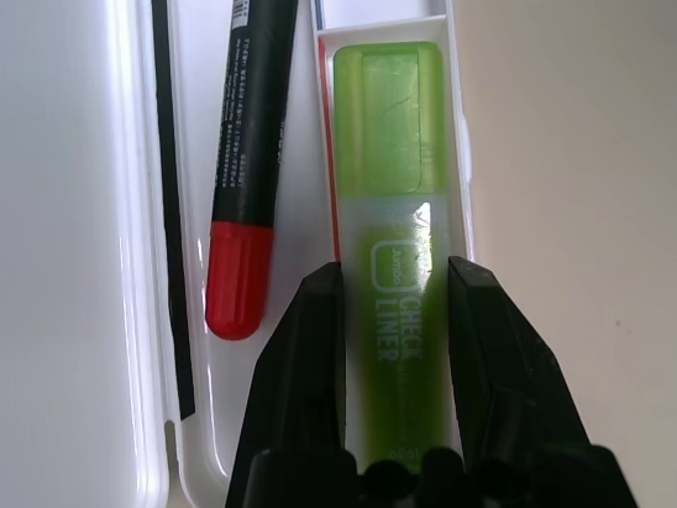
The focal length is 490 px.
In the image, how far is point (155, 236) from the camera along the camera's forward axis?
14.1cm

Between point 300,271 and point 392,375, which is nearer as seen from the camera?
point 392,375

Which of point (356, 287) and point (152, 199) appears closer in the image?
point (356, 287)

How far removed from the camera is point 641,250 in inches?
5.37

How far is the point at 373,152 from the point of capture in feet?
0.35

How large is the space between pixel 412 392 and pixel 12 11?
12.2 centimetres

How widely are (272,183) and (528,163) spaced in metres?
0.07

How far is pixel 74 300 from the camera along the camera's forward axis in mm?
121

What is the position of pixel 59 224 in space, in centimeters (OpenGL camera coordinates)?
(-6.7, 0.7, -11.9)

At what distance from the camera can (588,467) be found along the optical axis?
0.194 feet

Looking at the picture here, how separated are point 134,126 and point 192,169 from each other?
0.02 meters

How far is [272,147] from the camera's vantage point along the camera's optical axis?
5.47 inches

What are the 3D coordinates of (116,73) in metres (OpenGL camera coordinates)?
(-0.061, 0.050, -0.138)

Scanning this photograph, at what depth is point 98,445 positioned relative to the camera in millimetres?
122

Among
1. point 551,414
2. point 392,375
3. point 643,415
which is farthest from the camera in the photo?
point 643,415

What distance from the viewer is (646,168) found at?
0.14m

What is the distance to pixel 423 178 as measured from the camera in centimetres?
10.7

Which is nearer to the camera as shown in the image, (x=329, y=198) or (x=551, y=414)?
(x=551, y=414)

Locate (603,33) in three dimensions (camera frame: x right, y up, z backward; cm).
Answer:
(7.8, 6.5, -14.0)

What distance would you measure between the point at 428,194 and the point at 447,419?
1.97 inches

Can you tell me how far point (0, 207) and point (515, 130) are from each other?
0.433 ft

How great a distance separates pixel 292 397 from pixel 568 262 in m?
0.10

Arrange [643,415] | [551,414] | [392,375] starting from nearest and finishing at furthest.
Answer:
[551,414] → [392,375] → [643,415]
